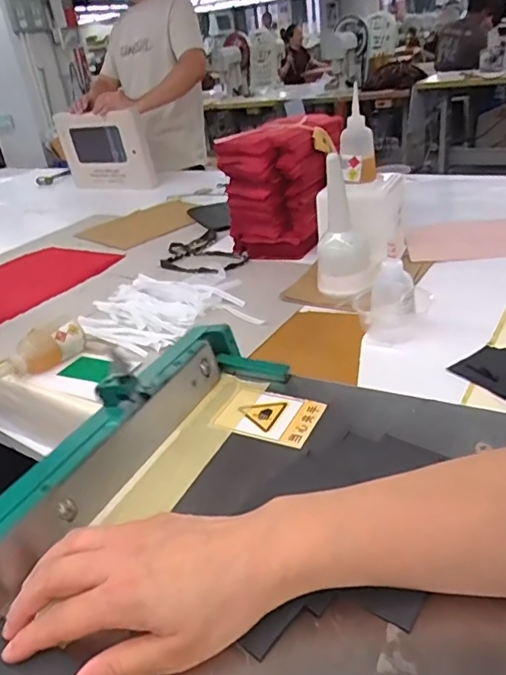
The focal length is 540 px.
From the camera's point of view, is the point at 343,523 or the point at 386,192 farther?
the point at 386,192

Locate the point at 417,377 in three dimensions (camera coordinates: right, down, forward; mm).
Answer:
(242, 59, 787)

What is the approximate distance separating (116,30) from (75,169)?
0.541m

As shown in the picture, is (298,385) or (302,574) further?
(298,385)

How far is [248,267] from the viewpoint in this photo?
3.552 feet

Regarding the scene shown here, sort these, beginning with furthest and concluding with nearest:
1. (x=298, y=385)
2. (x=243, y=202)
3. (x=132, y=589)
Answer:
(x=243, y=202), (x=298, y=385), (x=132, y=589)

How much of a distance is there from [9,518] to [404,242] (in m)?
0.974

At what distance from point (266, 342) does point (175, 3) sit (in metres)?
1.336

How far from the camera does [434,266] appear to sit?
102.0 cm

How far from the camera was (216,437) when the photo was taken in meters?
0.440

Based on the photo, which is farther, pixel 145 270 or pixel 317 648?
pixel 145 270

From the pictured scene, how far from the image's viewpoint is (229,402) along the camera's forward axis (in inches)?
19.03

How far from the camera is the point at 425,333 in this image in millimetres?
783

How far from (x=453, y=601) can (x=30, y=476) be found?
11.54 inches

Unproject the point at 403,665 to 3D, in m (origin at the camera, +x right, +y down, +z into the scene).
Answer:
(0.076, 0.167, 0.273)

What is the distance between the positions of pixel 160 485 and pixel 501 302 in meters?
0.844

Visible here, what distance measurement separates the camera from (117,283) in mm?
1106

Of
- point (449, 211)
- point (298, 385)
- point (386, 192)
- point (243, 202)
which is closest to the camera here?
point (298, 385)

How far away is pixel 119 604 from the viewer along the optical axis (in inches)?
10.40

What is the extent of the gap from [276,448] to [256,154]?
749 mm

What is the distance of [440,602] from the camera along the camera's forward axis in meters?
0.292

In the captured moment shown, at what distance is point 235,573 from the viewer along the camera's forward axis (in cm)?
27.5

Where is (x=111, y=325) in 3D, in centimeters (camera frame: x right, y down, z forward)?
(-24.1, -2.0, 91.2)
